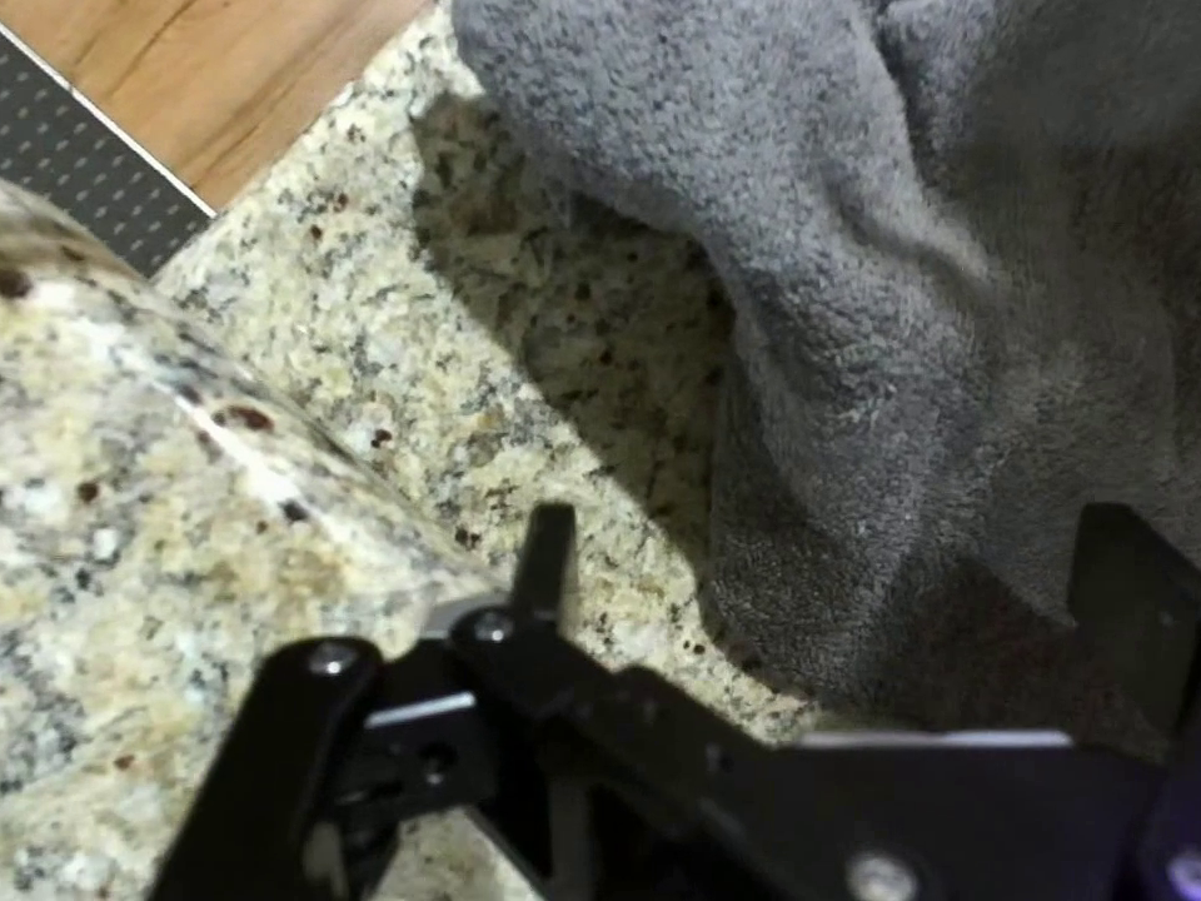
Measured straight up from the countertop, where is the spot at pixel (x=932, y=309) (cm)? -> 7.9
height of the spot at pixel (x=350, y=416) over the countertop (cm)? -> 0.0
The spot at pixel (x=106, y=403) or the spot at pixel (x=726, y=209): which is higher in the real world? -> spot at pixel (x=106, y=403)
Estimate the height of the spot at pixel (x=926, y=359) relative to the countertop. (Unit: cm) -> 8.2
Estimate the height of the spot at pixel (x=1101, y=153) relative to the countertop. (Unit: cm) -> 5.6
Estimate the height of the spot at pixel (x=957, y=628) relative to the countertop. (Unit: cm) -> 1.6
